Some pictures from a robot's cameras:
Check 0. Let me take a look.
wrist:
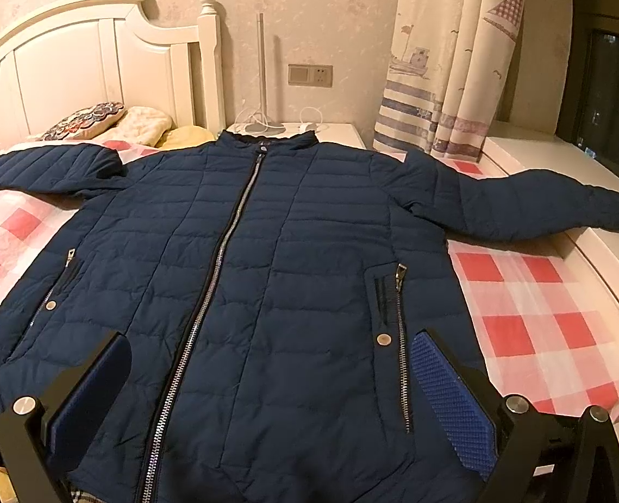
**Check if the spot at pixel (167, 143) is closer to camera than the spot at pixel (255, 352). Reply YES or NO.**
NO

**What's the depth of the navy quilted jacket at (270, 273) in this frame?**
336 millimeters

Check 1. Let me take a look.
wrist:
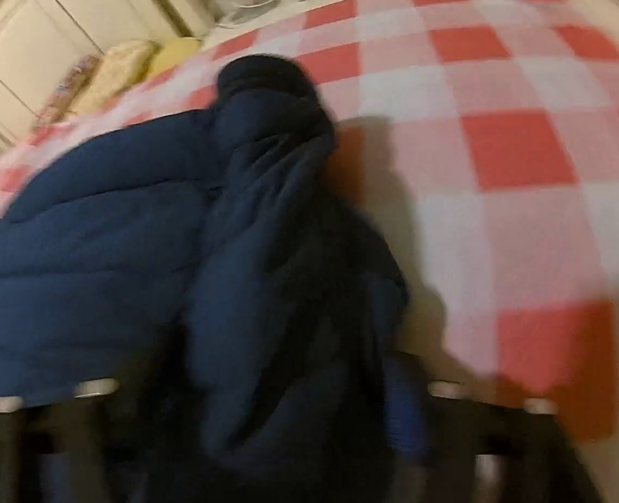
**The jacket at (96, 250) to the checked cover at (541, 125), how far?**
249 millimeters

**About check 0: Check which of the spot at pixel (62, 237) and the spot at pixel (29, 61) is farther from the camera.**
the spot at pixel (29, 61)

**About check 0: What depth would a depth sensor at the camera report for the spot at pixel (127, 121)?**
1050 millimeters

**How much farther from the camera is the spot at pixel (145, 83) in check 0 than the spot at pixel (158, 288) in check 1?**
986 millimeters

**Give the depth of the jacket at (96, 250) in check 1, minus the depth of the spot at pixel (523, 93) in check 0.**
-598 millimeters

